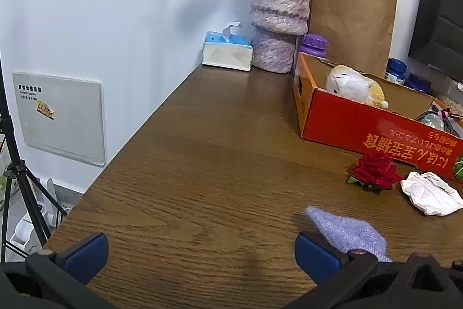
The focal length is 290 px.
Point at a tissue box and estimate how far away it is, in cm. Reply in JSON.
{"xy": [233, 53], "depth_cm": 56.4}
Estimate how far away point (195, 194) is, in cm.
26.1
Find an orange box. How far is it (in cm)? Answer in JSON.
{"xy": [333, 120], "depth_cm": 33.8}
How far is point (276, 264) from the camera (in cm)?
20.4
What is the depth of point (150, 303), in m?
0.169
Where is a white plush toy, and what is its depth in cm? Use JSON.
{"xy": [344, 81], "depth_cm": 35.2}
